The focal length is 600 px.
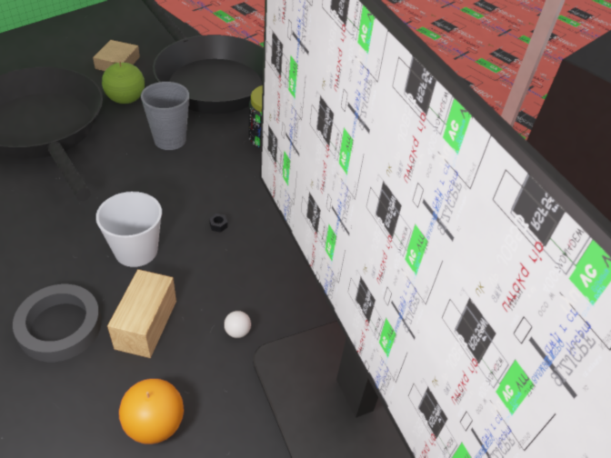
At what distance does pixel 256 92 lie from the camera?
1.033m

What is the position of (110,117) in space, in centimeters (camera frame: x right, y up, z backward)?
(-36.4, 20.8, -110.5)

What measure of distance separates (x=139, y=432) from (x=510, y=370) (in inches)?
17.08

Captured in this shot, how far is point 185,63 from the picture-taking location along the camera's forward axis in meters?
1.235

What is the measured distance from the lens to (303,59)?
1.907 feet

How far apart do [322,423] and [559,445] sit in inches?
15.58

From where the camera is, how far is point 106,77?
42.87 inches

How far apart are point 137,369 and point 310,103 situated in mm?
412

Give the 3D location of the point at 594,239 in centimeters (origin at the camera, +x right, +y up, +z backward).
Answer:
(14.3, -0.5, -29.8)

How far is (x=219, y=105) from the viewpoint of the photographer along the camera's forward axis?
110.6cm

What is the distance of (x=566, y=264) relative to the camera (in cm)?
31.9

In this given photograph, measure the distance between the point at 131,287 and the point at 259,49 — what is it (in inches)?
25.58

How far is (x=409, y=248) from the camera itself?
47.5 cm

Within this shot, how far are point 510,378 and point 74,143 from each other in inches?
34.23

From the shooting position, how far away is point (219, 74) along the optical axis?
122.2 centimetres

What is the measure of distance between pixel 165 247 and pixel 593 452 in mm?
683

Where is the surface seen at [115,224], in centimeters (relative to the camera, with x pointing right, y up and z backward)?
(-28.2, 0.7, -87.4)

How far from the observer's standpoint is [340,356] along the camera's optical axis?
78.5cm
